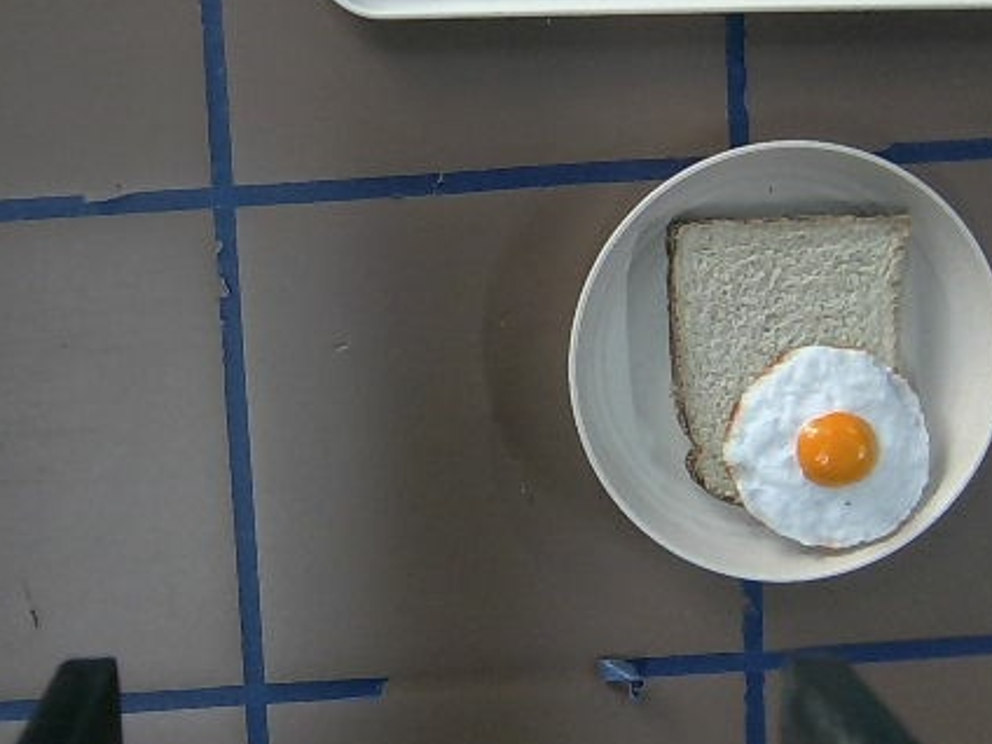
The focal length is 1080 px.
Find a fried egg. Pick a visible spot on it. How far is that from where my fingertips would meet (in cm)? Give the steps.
Where the fingertips would meet: at (441, 686), depth ≈ 16.0 cm
Fried egg: at (827, 443), depth ≈ 48.2 cm
Forward = object depth − fingertip depth = 48.2 − 16.0 = 32.2 cm
Right of the fingertips ≈ 19.6 cm
Down from the fingertips ≈ 0.8 cm
Total distance = √(forward² + right² + down²) = √(32.2² + 19.6² + 0.8²) = 37.7 cm
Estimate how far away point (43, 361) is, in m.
0.51
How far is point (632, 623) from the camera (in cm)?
52.3
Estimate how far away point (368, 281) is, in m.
0.51
